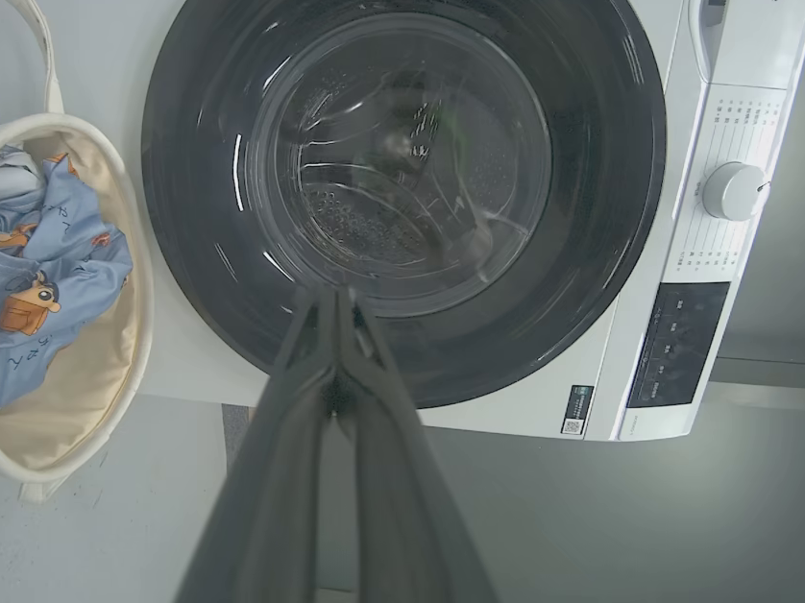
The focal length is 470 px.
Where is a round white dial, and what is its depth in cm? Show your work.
Position in the image: (732, 193)
Edges: (706, 184), (765, 199)
Apparent span = sqrt((765 - 706)^2 + (199 - 184)^2) = 61 px
Physical span: about 5.8 cm
Distance from the camera = focal length * physical span / apparent span = 470 * 5.8 / 61 = 44.7 cm
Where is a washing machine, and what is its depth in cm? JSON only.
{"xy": [442, 109], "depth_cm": 49.2}
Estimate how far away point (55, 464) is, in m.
0.433
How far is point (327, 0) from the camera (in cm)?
44.0
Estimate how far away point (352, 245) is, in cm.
55.0
